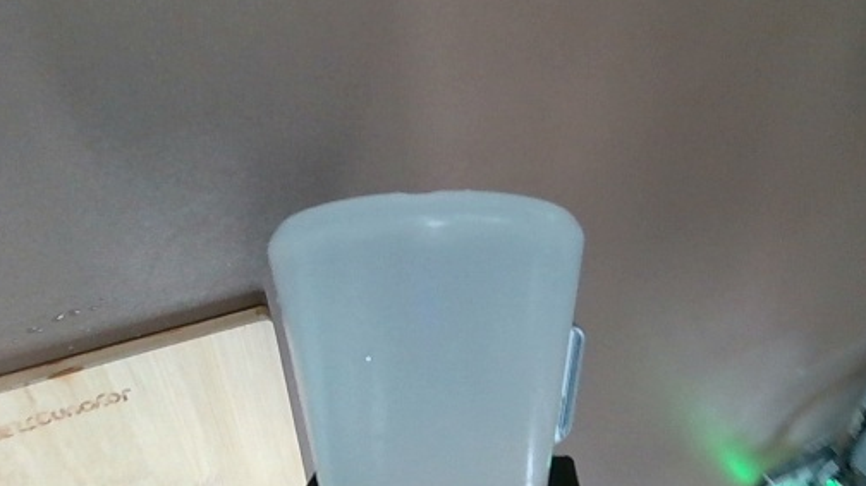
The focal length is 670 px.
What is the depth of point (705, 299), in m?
0.656
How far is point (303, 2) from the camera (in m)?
0.327
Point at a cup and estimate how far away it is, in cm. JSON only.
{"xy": [426, 303], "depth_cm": 11.9}
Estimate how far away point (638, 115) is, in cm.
47.7
